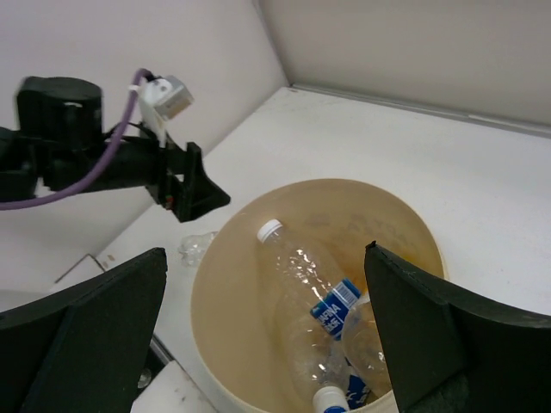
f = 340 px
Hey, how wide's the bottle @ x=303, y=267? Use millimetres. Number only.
67
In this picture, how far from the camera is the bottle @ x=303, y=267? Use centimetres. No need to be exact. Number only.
37
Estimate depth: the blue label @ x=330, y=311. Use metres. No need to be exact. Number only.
0.35
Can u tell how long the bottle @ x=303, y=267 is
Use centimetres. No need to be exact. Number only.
13
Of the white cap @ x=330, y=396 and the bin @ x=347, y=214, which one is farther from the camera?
bin
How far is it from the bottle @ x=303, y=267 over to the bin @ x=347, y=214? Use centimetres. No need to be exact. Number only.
8
